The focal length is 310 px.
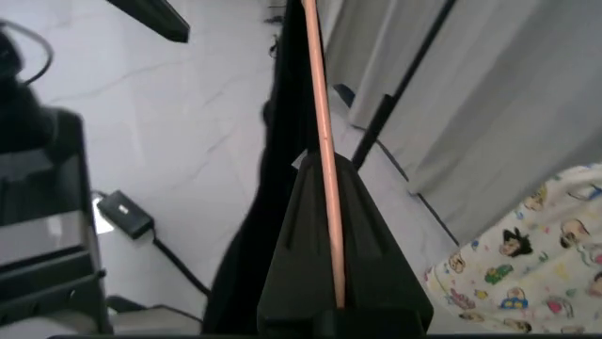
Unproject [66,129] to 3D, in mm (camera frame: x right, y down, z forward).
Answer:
(-354, -61, 457)

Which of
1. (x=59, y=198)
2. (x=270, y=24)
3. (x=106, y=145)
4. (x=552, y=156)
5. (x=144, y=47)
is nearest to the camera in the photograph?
(x=59, y=198)

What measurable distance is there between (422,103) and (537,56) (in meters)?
0.554

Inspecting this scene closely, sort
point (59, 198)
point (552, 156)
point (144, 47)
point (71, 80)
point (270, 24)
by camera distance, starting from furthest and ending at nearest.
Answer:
point (270, 24) → point (144, 47) → point (71, 80) → point (552, 156) → point (59, 198)

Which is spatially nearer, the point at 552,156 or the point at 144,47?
the point at 552,156

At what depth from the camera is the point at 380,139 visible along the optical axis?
6.162 feet

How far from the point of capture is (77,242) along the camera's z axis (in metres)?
0.361

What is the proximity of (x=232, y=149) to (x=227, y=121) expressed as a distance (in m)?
0.219

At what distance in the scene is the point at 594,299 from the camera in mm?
479

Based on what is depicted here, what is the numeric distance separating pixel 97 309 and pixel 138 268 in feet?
2.697

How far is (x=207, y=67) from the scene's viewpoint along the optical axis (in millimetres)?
2000

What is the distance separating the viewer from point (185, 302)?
41.01 inches

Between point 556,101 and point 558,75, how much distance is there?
8.6 centimetres

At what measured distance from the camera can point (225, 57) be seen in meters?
2.127

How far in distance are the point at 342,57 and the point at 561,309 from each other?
1.765m

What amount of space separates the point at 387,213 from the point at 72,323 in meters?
1.407

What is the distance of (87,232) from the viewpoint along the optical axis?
0.378 meters

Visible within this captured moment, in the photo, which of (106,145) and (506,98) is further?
(106,145)

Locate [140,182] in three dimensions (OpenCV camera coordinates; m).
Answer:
(-0.685, 0.054, 1.308)

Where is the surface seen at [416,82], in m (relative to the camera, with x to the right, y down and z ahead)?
(0.608, -0.452, 1.564)

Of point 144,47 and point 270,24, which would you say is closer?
point 144,47

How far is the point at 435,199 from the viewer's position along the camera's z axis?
5.234ft

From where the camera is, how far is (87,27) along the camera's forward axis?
2.015m
